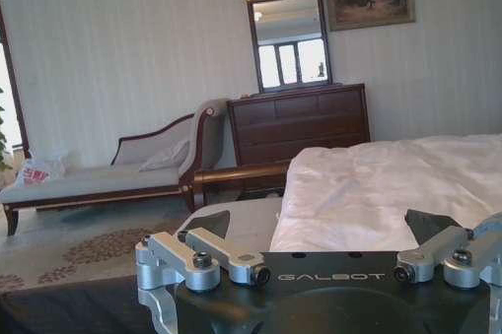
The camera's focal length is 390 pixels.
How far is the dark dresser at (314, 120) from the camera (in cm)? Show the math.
Real span ≈ 113.5 cm
Edges: (233, 133), (366, 112)
Span in pixels = √((366 − 233)² + (133 − 112)²) = 135 px
Depth = focal length × real span / span in pixels = 390 × 113.5 / 135 = 327.9 cm
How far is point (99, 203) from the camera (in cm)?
317.0
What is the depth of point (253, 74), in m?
3.719
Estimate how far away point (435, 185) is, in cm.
101.2
